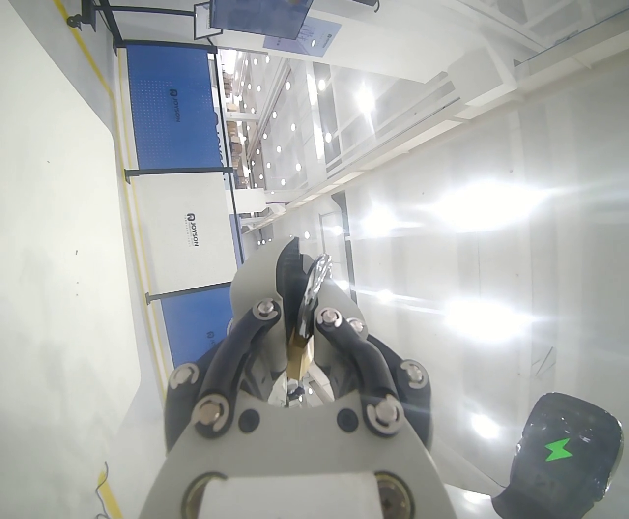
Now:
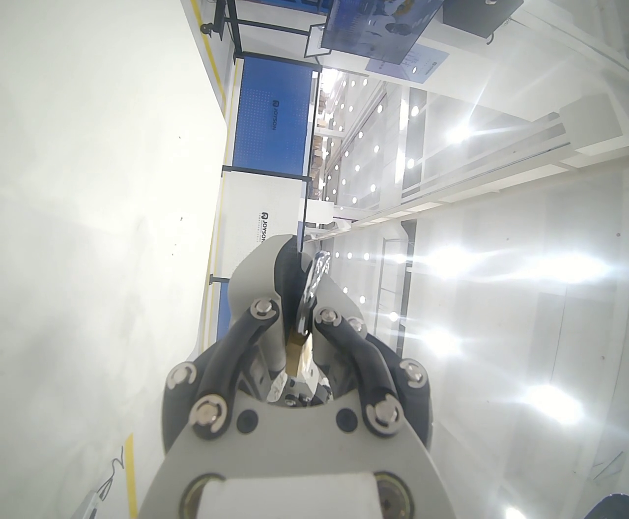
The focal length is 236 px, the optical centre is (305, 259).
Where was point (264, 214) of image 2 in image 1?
[190, 215]
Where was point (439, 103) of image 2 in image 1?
[342, 74]
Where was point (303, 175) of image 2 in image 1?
[224, 166]
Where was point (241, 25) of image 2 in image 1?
[115, 12]
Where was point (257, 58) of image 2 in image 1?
[141, 45]
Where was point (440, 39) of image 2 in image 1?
[329, 10]
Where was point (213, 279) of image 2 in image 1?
[150, 297]
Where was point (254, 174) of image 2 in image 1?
[169, 174]
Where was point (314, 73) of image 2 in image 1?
[210, 55]
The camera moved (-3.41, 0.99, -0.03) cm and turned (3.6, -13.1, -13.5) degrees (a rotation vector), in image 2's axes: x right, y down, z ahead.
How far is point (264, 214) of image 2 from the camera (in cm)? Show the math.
In image 1: (190, 215)
Lens distortion: small
Corrected for the turn = (190, 215) rotated by (-3.6, 13.1, 13.5) degrees = (262, 215)
Parallax in x = 262 - 264 = -2 px, too small to triangulate
Depth ≈ 309.2 cm
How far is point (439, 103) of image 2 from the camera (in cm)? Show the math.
In image 1: (342, 74)
Lens distortion: too large to triangulate
Depth ≈ 406.6 cm
